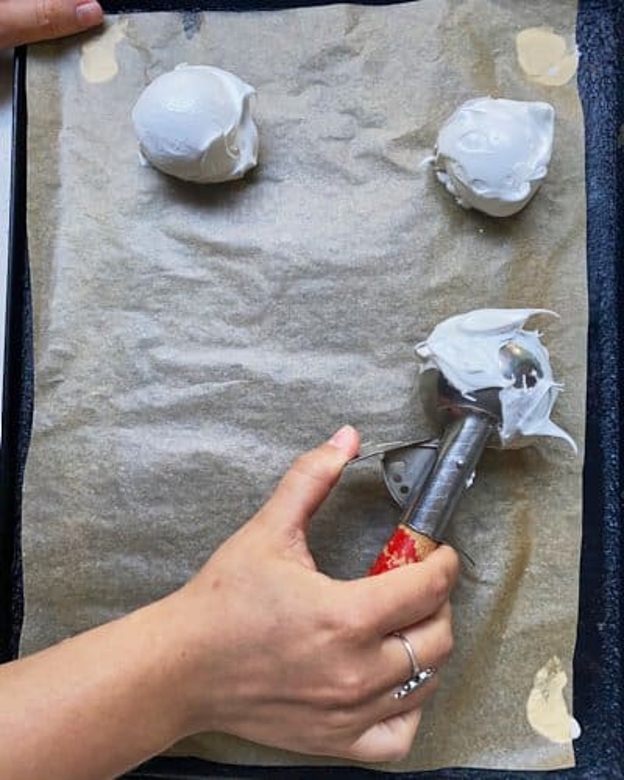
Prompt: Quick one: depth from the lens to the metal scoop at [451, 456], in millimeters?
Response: 564 millimeters

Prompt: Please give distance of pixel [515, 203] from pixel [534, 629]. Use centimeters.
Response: 17.4 centimeters

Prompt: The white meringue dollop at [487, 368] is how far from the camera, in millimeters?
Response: 564 millimeters

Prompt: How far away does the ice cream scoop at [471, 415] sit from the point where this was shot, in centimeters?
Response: 56.8 centimeters

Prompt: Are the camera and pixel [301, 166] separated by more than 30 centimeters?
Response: yes

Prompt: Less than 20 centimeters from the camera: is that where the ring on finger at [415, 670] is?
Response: no

